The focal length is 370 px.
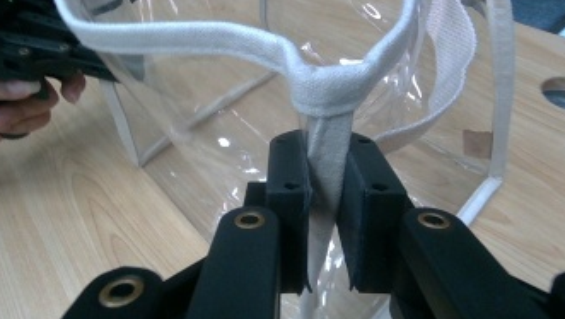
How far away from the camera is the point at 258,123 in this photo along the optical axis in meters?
0.365

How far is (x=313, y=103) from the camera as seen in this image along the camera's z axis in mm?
81

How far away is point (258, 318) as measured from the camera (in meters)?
0.051

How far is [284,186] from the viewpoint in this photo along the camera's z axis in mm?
80

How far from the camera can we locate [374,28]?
452mm

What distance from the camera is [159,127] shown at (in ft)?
1.196

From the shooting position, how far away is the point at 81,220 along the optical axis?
0.315m

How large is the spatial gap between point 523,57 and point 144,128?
396 millimetres

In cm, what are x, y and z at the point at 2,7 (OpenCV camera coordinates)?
(-18.2, -9.9, 23.6)

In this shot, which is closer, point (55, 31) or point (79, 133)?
point (55, 31)

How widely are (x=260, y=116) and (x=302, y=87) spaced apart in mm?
293

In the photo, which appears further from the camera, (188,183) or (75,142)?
(75,142)

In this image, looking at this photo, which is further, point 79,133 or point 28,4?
point 79,133

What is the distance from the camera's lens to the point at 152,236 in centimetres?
29.7

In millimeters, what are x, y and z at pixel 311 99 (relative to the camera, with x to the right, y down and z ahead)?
(6, -13, 80)

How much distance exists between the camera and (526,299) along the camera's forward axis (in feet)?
0.174

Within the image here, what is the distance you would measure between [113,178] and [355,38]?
311mm

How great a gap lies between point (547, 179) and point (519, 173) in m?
0.019

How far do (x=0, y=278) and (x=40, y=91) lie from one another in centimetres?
15.1

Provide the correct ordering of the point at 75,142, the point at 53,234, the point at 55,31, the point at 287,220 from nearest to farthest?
the point at 287,220 → the point at 55,31 → the point at 53,234 → the point at 75,142

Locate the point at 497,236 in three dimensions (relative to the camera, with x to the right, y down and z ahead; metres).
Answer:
(0.154, 0.055, 0.267)

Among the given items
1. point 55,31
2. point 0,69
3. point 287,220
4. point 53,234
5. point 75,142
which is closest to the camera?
point 287,220

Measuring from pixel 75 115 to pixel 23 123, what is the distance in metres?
0.128
